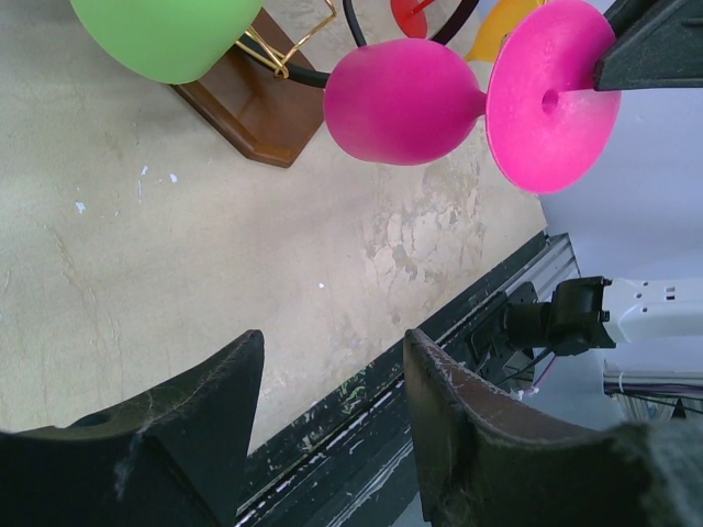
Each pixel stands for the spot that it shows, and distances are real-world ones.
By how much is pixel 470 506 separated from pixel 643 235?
811 millimetres

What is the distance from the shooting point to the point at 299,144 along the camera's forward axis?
0.414 m

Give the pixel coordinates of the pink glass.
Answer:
[401, 99]

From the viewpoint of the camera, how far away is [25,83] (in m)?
0.284

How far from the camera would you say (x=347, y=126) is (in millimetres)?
233

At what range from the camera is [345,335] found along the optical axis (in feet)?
1.423

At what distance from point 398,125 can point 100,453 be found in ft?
0.626

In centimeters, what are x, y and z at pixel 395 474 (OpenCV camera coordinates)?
(4.0, 21.4, 43.8)

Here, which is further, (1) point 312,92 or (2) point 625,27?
(1) point 312,92

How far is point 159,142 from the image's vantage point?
0.338 m

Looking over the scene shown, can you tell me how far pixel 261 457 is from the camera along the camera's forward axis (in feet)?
1.167

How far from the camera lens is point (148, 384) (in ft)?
1.006

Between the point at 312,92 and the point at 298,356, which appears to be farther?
the point at 312,92

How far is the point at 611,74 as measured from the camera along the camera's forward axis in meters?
0.167

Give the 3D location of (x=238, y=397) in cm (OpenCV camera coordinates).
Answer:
(-3.2, 3.5, 11.4)

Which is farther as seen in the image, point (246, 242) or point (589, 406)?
point (589, 406)

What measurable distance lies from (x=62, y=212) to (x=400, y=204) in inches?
13.60

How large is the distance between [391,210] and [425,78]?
0.308 m
